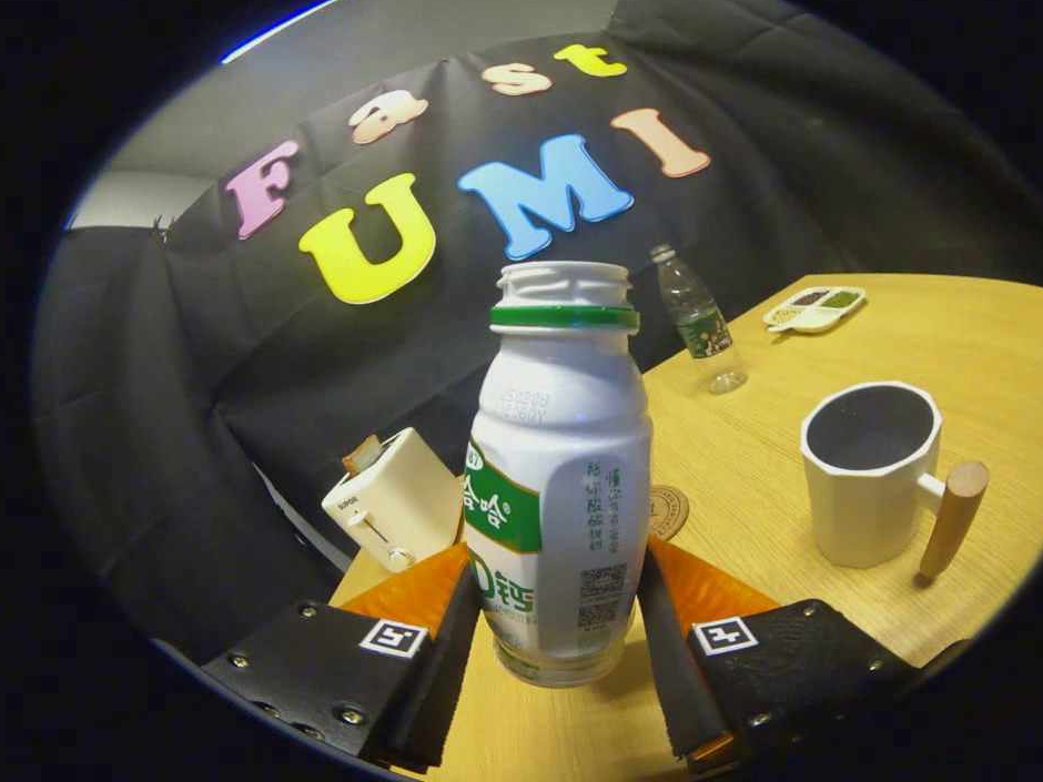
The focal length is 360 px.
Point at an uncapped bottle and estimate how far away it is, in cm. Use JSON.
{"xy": [558, 471], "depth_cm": 7.9}
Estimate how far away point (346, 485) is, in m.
0.322
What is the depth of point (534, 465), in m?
0.079
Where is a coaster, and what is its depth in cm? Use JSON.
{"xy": [669, 511], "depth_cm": 28.6}
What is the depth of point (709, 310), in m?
0.390
